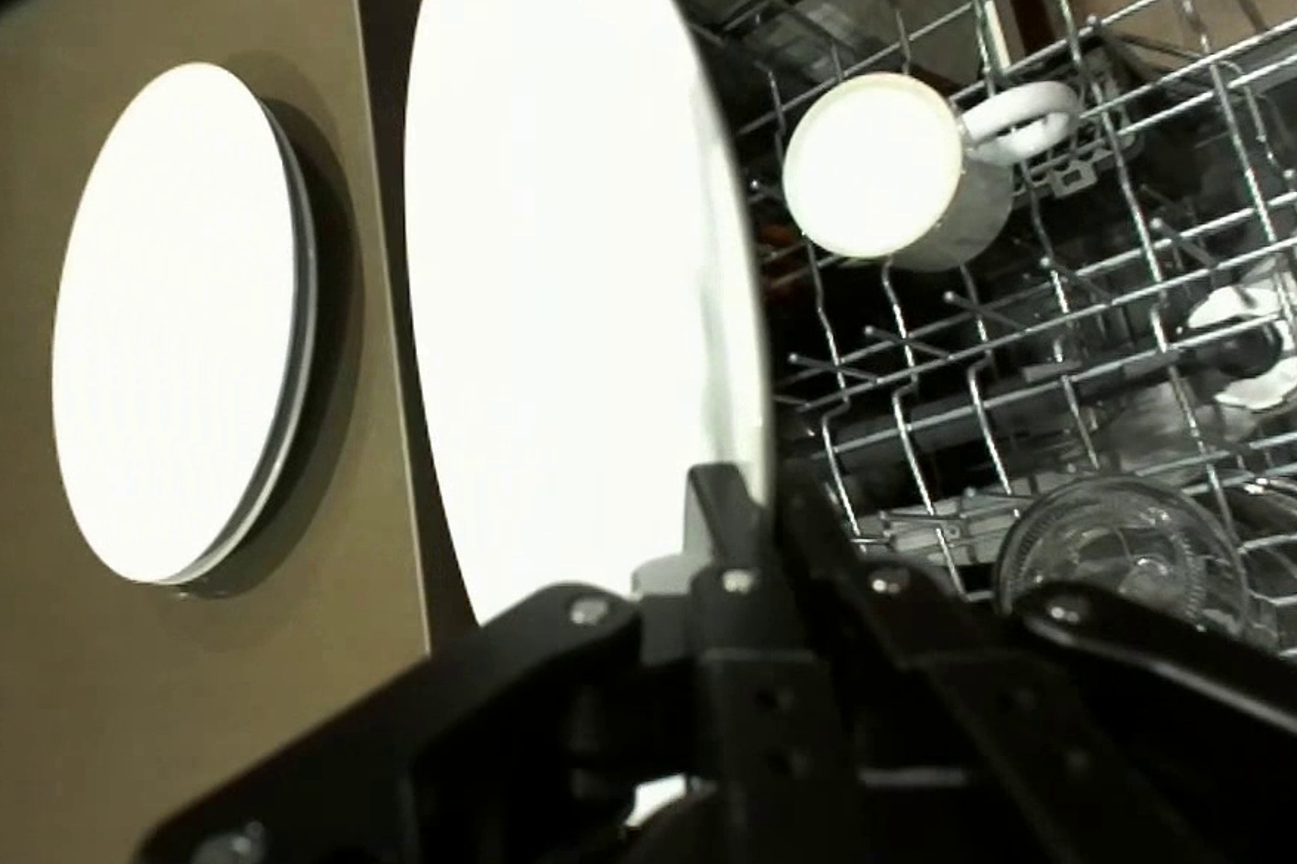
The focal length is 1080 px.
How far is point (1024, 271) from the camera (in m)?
0.545
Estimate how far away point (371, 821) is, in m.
0.090
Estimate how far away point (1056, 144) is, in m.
0.487
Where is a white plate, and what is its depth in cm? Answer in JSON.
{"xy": [186, 284], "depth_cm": 41.7}
